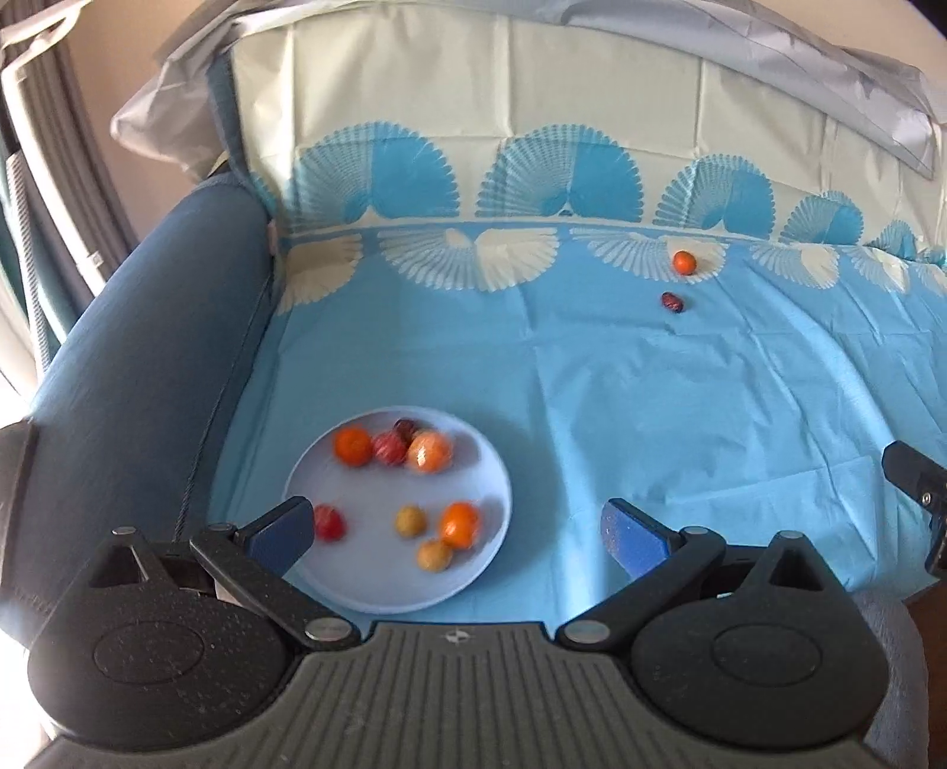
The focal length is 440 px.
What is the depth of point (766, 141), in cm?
53.9
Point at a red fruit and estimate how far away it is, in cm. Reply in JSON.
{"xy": [330, 524], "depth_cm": 34.7}
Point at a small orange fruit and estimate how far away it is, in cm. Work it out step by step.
Pixel: (353, 442)
Edge pixels: (351, 427), (355, 467)
Size in the image = √((355 - 351)² + (467 - 427)²) = 40 px
True size ≈ 3.7 cm
Distance from the camera = focal length × true size / size in the image = 440 × 3.7 / 40 = 40.7 cm
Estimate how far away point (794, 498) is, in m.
0.346
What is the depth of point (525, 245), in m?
0.631
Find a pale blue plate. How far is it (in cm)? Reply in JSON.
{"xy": [370, 572], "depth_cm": 33.6}
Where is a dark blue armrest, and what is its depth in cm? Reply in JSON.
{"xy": [139, 393], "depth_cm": 31.5}
